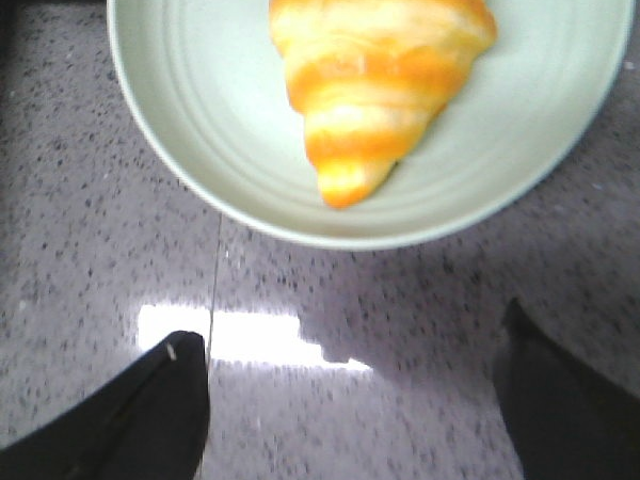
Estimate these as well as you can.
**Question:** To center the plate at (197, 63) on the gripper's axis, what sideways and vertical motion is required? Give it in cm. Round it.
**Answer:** The sideways and vertical offset from the gripper's axis to the plate at (197, 63) is 6 cm to the left and 5 cm up.

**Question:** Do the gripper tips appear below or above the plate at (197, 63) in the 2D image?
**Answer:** In the 2D image, the gripper tips are below the plate at (197, 63).

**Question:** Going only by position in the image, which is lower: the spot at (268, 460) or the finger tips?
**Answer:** The spot at (268, 460) is lower in the image.

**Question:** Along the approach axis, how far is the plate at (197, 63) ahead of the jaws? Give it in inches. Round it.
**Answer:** Only counting the approach direction, the plate at (197, 63) is forward of the fingertip plane by 5 in.

